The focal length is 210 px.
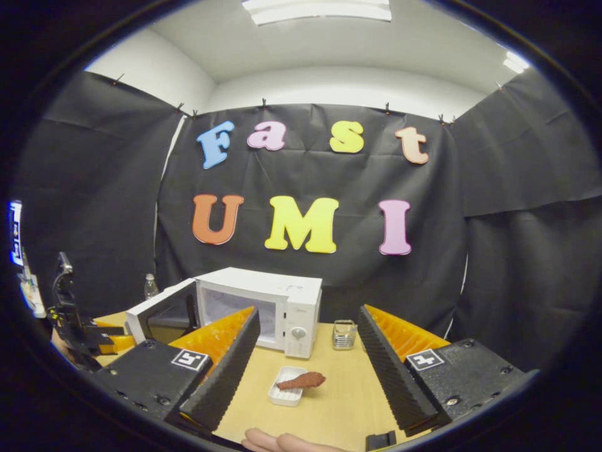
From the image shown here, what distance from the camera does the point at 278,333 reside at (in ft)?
1.740

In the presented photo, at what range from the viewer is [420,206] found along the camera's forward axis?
90.8 cm

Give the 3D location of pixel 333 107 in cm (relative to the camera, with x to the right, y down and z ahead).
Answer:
(20.8, -87.4, 108.9)

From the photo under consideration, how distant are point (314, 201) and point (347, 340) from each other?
754 mm

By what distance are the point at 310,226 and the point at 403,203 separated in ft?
1.655

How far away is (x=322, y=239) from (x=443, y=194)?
2.436ft

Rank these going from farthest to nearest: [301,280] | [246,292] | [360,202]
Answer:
[360,202]
[301,280]
[246,292]

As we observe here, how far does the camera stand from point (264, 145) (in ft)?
3.627

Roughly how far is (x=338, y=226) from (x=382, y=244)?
0.244 m

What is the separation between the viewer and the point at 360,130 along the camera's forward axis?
1.038m

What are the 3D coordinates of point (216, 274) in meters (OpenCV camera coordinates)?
(-0.313, 0.202, 0.678)

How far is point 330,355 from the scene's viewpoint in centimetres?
53.5

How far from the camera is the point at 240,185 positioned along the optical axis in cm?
108.9

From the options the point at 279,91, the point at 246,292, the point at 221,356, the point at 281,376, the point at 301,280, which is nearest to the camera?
the point at 221,356

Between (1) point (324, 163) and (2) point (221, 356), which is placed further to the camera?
(1) point (324, 163)

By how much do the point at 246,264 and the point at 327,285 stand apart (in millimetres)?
438

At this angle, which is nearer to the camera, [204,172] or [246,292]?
[246,292]

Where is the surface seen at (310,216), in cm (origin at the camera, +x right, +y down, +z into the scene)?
(4.7, -5.3, 102.4)

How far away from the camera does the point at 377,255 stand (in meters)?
0.929

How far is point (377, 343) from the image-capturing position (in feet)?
0.304

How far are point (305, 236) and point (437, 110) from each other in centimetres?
148.4

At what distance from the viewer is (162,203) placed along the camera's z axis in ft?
3.249

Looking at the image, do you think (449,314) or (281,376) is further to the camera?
(449,314)
